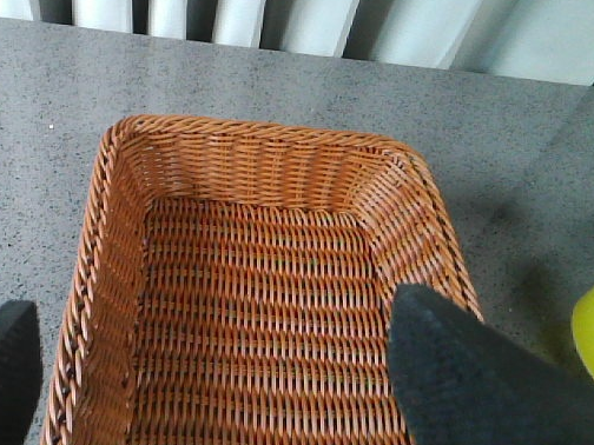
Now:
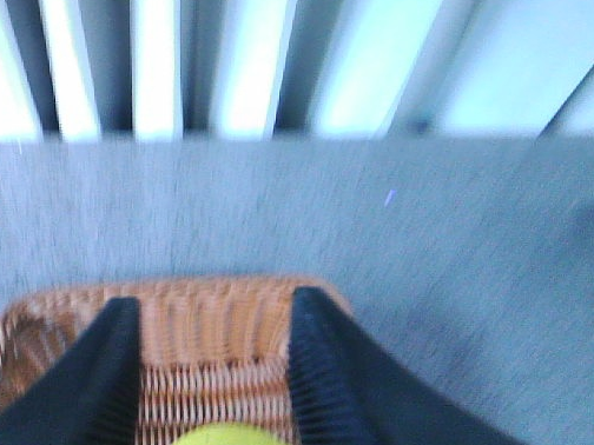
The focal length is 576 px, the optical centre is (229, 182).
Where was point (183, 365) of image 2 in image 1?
[263, 207]
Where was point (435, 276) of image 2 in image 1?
[496, 177]
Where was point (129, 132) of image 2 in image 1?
[209, 40]
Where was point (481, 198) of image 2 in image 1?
[539, 124]
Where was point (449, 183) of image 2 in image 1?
[509, 110]
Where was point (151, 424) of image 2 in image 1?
[236, 243]
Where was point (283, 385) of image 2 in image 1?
[355, 233]
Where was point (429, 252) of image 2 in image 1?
[490, 159]
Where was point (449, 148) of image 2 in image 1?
[509, 84]
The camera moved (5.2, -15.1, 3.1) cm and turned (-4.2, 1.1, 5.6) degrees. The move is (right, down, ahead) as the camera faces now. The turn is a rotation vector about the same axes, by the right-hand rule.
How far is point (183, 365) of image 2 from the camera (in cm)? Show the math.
Match in image 1: (263, 207)
Lens distortion: small
Without the rotation = (263, 207) rotated by (4.2, -1.1, -5.6) degrees = (252, 162)
Shift in y = 162 - 365 = -203 px
Pixels from centre = 162 - 182 = -20 px
Depth = (focal length × move down - pixels from centre × move ahead) / shift = (576 × (-15.1) - (-20) × 3.1) / (-203) = (-8697.6 - (-62)) / (-203) = -8635.6 / (-203) = 42.5 cm
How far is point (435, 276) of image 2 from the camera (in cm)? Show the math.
Match in image 1: (496, 177)
Lens distortion: small
Without the rotation = (496, 177) rotated by (4.2, -1.1, -5.6) degrees = (480, 110)
Shift in y = 110 - 276 = -166 px
Pixels from centre = 110 - 182 = -72 px
Depth = (focal length × move down - pixels from centre × move ahead) / shift = (576 × (-15.1) - (-72) × 3.1) / (-166) = (-8697.6 - (-223.2)) / (-166) = -8474.4 / (-166) = 51.1 cm
